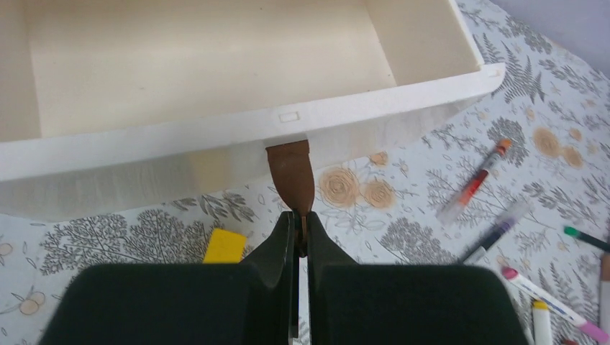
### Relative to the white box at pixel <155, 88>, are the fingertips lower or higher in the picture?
lower

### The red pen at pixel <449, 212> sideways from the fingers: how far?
right by 149 mm

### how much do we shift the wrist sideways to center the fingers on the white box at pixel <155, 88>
left by 97 mm

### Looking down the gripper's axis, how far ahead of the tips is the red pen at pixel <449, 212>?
93 mm

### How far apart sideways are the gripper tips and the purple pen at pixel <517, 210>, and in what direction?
right by 236 mm

